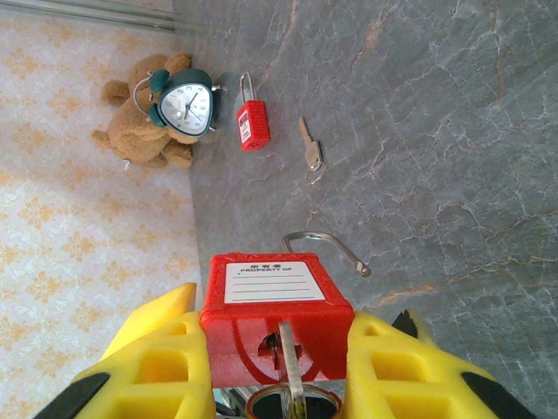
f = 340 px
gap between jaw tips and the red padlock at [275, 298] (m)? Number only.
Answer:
0.013
